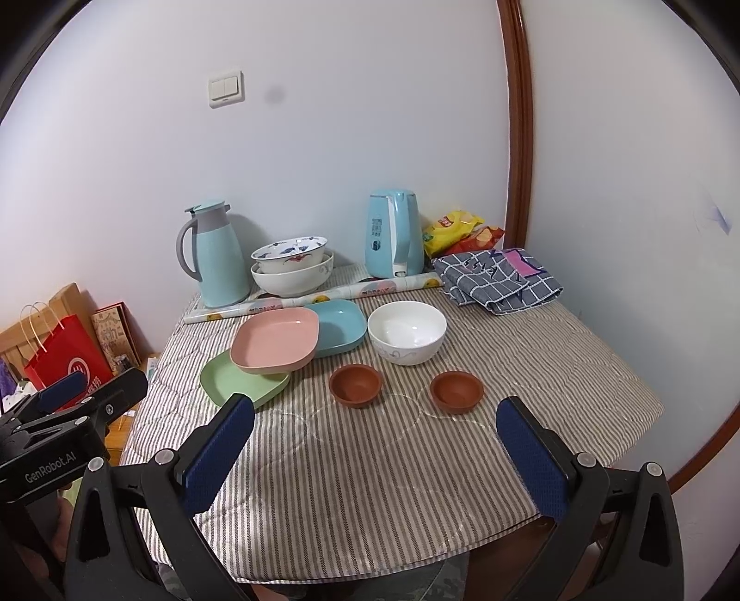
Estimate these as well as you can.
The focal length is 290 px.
- Where along the depth axis is the blue kettle at 394,247, counting from the camera, in cm? Number only.
= 61.6
- The striped cloth at 332,491 and the green plate: which is further from the camera?
= green plate
- From this photo, how wide is the blue kettle at 394,247, in cm? Number only.
= 12.7
- Tell me the distance between the green plate at 222,378 and the blue kettle at 394,247. Use cm. Number only.
= 43.9
- The white bowl at 407,330 — depth, in cm? Number only.
= 48.2
- Measure the white bowl at 407,330 to the striped cloth at 332,491, straight line. Use cm. Number only.
= 28.9
